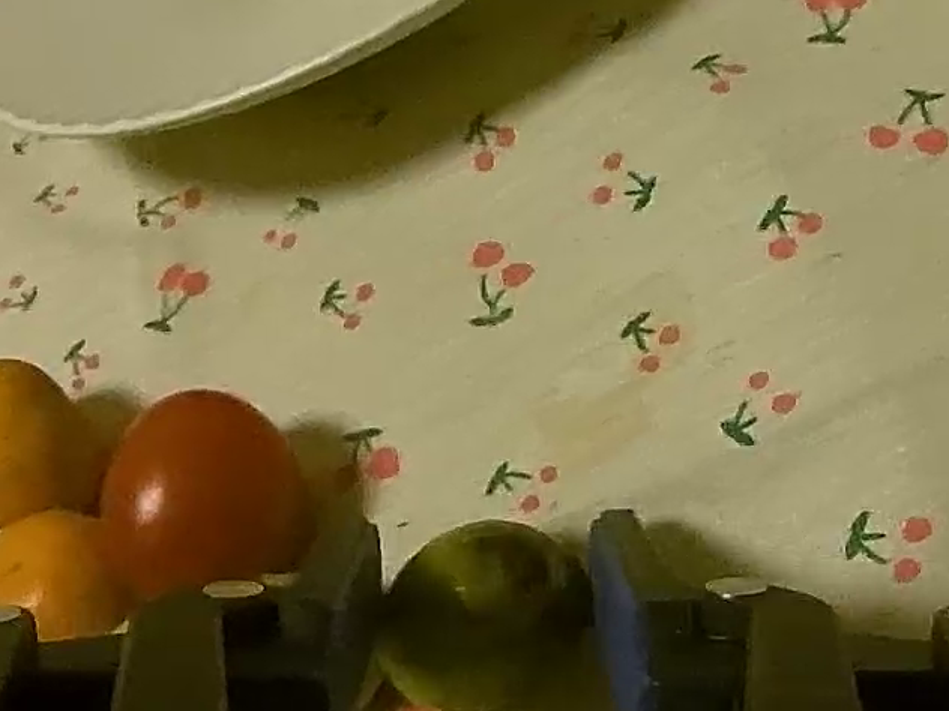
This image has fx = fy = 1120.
To find the green fruit at (485, 612) in the image after spotting the yellow fruit at (9, 437), should I look left or right?
[A] right
[B] left
[A]
If a flash went off at the camera, which object would its light reach last, the green fruit at (485, 612) or the yellow fruit at (9, 437)?
[A] the green fruit
[B] the yellow fruit
[B]
In a depth map coloured red for near and blue for far, would the yellow fruit at (9, 437) be redder than the green fruit at (485, 612)?
[A] no
[B] yes
[A]
If the image were rotated 90 degrees clockwise, would the yellow fruit at (9, 437) be above or below the green fruit at (485, 612)?
[A] below
[B] above
[B]
If you slide a sheet of paper down over the printed photo from its top edge, which of the green fruit at (485, 612) or the yellow fruit at (9, 437) gets hidden first?
[A] the green fruit
[B] the yellow fruit
[B]
